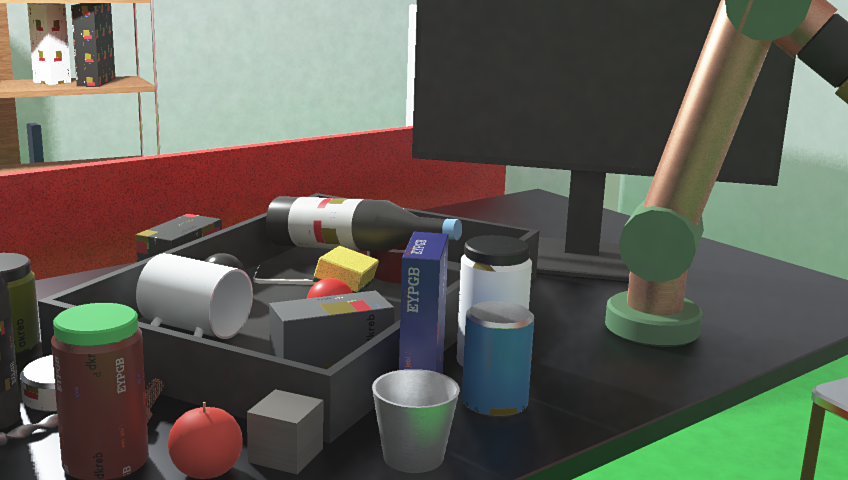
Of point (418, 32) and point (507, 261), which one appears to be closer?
point (507, 261)

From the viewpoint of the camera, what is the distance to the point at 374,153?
189.4 cm

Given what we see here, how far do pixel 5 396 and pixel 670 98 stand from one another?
101.1 cm

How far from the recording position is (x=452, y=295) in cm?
122.1

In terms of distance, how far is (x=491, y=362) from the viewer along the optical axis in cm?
103.8

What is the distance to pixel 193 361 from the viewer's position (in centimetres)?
105.1

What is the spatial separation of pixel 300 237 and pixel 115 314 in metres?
0.567

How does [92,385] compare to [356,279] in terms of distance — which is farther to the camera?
[356,279]

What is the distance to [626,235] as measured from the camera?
4.078ft

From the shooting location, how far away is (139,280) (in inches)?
47.91

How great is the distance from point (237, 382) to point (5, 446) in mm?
233

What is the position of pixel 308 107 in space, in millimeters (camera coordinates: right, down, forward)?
(-585, -672, 4954)

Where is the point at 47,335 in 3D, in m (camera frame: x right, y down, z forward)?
(-0.442, 0.112, 1.147)

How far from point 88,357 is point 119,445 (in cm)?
9.4

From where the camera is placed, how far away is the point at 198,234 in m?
1.432

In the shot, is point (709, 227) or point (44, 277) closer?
point (44, 277)

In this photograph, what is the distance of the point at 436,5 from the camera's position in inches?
59.65
